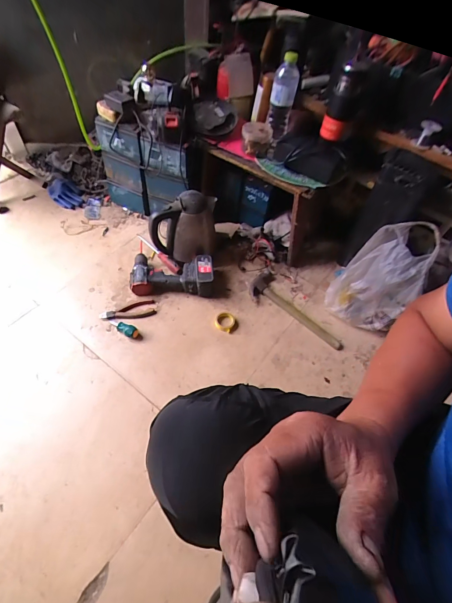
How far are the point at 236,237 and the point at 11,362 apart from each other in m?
0.768

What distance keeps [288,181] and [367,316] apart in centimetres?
45.5

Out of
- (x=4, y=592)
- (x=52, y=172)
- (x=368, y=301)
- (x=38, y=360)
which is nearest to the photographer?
(x=4, y=592)

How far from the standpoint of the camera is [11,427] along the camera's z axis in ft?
2.423

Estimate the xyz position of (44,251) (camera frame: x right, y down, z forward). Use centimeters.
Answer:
(-58.4, -16.1, 103.3)

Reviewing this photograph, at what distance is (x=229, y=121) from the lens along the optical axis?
40.81 inches

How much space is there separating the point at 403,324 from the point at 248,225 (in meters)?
0.828

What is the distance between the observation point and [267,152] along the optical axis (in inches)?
38.69

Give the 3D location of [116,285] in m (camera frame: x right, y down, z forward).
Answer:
(-0.339, -0.048, 0.993)

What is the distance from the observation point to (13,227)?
109.6 cm

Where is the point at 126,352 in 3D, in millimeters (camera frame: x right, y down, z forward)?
(-265, 137, 856)

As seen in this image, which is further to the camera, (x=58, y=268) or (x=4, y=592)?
(x=58, y=268)

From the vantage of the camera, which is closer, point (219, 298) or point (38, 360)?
point (38, 360)

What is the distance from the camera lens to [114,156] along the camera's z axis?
1.038 m

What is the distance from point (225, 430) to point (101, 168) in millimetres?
1171

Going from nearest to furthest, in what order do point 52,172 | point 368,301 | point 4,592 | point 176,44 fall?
point 4,592, point 368,301, point 176,44, point 52,172

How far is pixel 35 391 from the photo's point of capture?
0.795 m

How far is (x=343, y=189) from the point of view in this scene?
1054 millimetres

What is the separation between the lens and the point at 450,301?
0.317 meters

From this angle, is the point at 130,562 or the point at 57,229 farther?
the point at 57,229

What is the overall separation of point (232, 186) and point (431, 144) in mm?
587

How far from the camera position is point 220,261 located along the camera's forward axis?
3.662 feet

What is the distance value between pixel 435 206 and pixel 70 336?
3.678 ft
